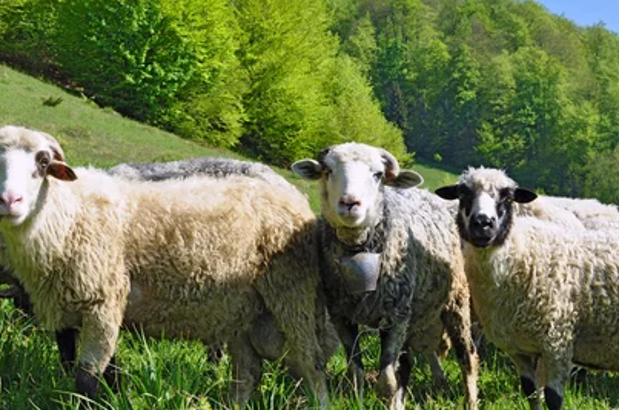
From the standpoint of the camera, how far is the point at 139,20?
120ft

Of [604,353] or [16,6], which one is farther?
[16,6]

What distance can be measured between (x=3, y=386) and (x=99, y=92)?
33923mm

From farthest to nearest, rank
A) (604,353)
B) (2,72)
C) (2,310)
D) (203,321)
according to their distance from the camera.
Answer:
(2,72) → (2,310) → (604,353) → (203,321)

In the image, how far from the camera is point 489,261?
5166mm

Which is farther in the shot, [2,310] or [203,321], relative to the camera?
[2,310]

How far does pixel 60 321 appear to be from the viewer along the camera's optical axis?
13.6 ft

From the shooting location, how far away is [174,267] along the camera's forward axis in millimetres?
4336

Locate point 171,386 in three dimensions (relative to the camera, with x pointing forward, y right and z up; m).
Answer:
(3.91, -0.75, -0.98)

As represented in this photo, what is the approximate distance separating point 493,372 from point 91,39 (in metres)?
33.1

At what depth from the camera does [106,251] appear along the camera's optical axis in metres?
4.19

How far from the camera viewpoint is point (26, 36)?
4058 cm

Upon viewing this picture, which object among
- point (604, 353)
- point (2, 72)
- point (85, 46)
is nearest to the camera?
point (604, 353)

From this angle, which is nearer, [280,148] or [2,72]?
[2,72]

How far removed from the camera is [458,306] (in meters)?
6.04

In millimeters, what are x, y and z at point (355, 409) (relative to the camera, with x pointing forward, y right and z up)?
(4014, 252, -1118)

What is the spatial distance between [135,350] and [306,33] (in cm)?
4106

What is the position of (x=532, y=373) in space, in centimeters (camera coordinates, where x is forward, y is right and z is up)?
(535, 159, -121)

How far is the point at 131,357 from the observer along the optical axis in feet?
16.7

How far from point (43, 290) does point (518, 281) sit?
10.3ft

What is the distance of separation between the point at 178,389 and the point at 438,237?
267 cm

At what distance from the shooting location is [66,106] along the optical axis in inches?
1127

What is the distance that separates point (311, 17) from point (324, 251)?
43112 mm
